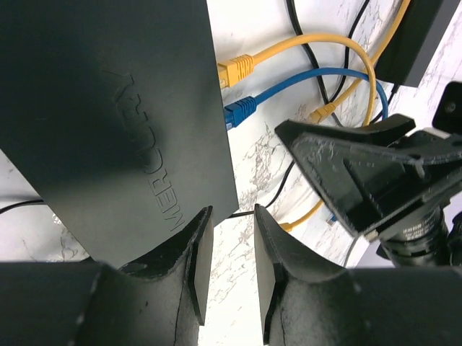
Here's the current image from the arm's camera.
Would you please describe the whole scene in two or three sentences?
A large, flat black box with raised lettering lies on a white, marble-patterned surface, with a yellow and a blue cable plugged into its side. More cables and another black object are near the upper right, and a black mechanical device that looks like another robot's gripper reaches in from the right. The dark jaws of the camera's own gripper are visible along the bottom edge.
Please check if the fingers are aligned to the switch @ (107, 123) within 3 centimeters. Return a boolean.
false
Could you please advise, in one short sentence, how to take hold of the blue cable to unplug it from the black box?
Grip it by its plug, press the release clip if there is one, and pull straight out rather than tugging on the cord.
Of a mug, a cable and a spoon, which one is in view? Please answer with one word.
Cable
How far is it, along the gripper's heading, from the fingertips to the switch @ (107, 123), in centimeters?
1.4
